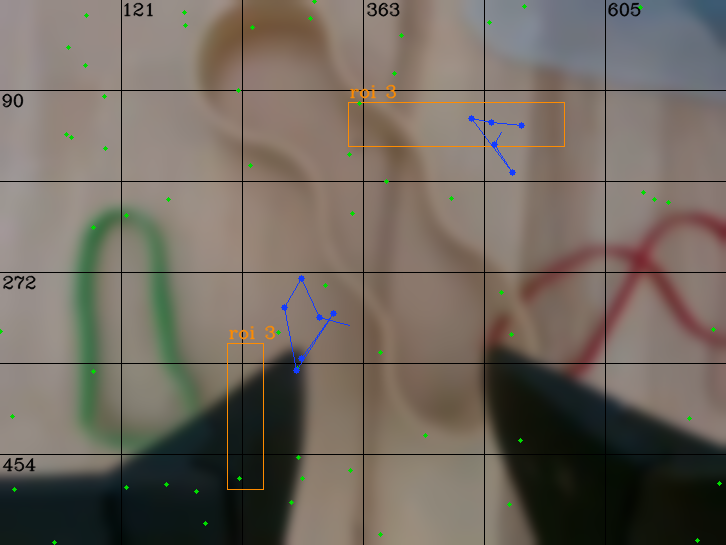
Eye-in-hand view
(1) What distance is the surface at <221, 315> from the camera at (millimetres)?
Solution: 154 millimeters
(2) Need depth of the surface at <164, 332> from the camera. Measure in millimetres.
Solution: 152 millimeters
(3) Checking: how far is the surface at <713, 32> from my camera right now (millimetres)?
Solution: 174 millimeters
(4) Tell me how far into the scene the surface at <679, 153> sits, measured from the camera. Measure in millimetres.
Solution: 174 millimeters
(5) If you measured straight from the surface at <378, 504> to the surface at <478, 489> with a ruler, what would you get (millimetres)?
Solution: 33 millimeters
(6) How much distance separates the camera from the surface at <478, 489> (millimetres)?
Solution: 159 millimeters
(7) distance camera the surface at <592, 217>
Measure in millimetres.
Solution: 169 millimeters
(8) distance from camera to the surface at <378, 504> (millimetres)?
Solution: 156 millimeters
